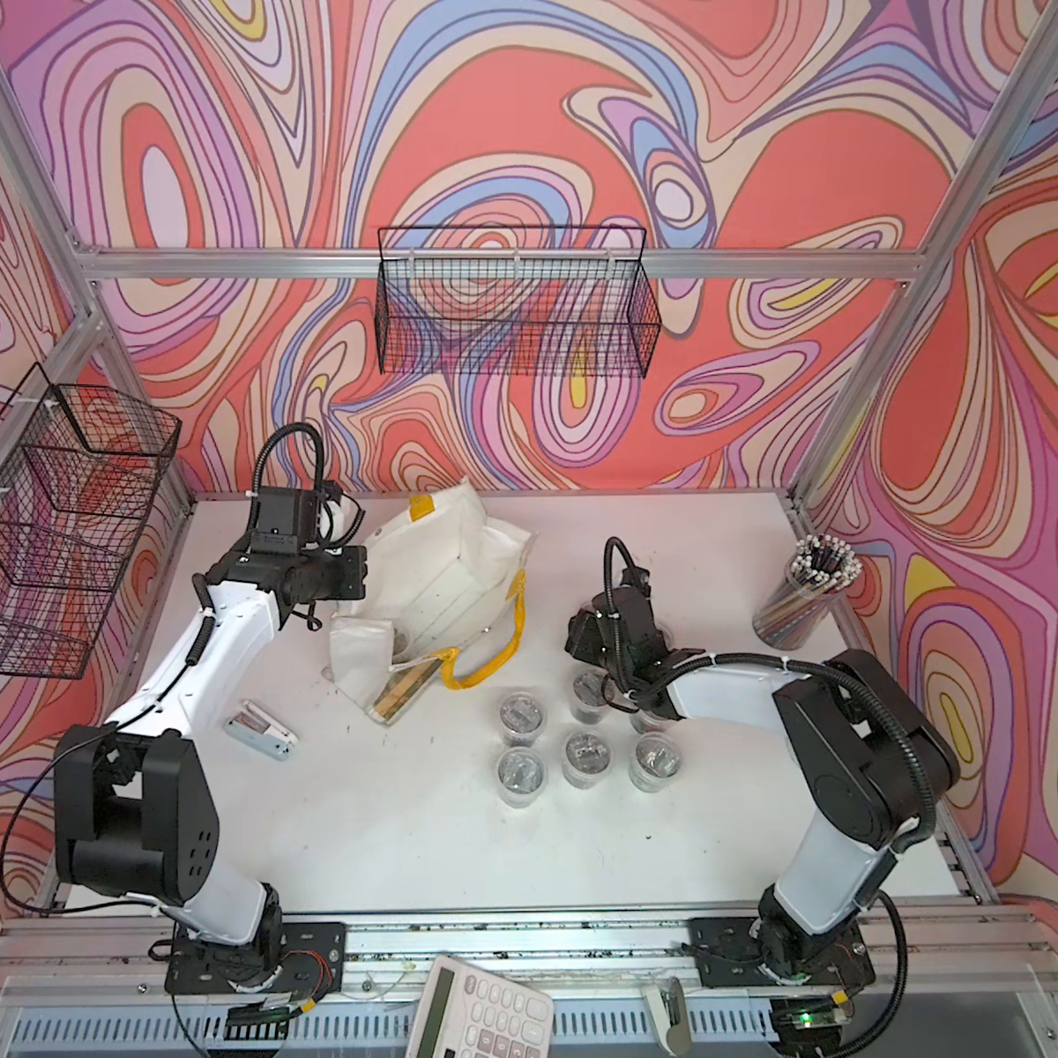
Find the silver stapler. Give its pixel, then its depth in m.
(256, 729), 0.905 m
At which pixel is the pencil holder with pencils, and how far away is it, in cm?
(793, 611), 95.3 cm
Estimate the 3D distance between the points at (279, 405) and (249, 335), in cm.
13.2
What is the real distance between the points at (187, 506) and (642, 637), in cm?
89.8
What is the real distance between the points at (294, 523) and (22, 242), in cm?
54.9
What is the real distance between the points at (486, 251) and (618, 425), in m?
0.39
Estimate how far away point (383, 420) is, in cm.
113.6
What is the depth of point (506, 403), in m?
1.12
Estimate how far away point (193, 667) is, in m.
0.51
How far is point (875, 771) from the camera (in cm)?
48.7
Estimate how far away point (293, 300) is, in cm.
97.0
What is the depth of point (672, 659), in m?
0.73
